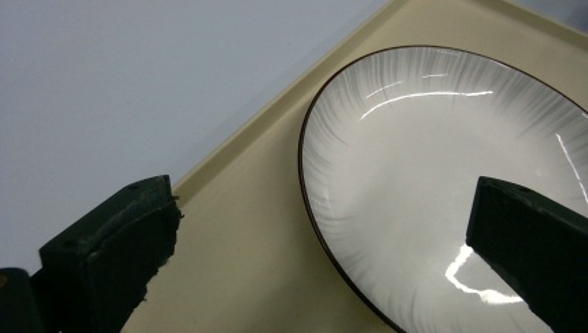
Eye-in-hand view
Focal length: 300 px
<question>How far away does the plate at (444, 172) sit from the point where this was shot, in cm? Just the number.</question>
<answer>18.6</answer>
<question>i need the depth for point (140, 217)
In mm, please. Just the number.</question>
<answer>72</answer>
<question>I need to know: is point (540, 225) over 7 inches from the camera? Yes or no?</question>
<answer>No</answer>
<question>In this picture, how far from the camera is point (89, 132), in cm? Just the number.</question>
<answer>18.4</answer>
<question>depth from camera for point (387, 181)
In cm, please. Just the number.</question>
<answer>18.0</answer>
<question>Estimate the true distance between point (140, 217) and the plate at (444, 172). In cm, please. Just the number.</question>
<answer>17.4</answer>
